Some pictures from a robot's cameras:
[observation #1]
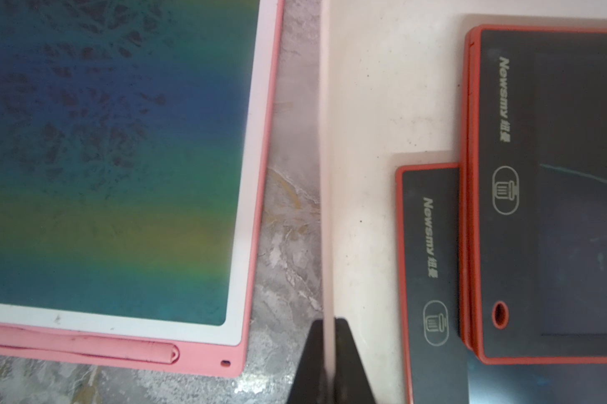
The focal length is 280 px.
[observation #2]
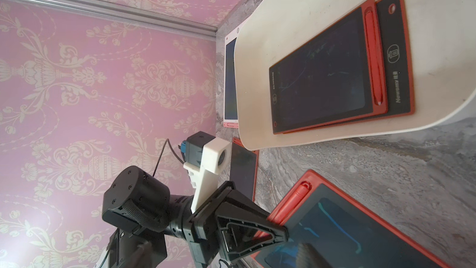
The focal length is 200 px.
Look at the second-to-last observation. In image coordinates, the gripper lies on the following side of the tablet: left.
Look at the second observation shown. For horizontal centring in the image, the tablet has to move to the left.
